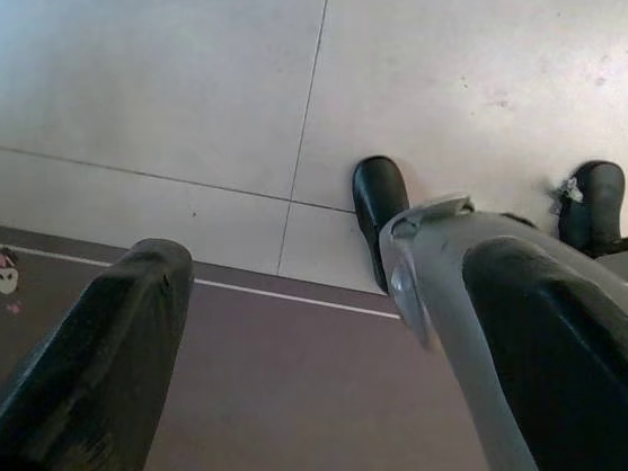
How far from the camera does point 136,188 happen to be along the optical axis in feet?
2.018

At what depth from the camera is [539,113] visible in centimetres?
58.4

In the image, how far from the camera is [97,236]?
24.94 inches

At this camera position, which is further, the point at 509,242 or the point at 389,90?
the point at 389,90

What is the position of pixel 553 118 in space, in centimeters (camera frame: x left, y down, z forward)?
(-30.1, -14.7, 58.7)

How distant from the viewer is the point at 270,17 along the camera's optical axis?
553 mm

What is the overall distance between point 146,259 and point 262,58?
1.738 ft

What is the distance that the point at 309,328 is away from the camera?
0.650 metres

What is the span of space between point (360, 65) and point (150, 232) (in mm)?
356

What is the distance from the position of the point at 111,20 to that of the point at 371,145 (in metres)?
0.359

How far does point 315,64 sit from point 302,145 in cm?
10.1

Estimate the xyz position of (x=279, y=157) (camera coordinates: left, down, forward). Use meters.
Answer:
(0.046, -0.103, 0.603)

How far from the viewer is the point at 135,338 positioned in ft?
0.222

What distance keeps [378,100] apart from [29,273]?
0.531 meters

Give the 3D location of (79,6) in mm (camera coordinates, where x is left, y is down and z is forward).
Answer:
(288, -282, 552)

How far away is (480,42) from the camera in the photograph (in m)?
0.561

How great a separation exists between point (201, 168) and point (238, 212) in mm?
77

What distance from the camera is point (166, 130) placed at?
59.4 cm

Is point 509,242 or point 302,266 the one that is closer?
point 509,242

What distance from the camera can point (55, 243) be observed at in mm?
636

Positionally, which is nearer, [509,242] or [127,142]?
[509,242]
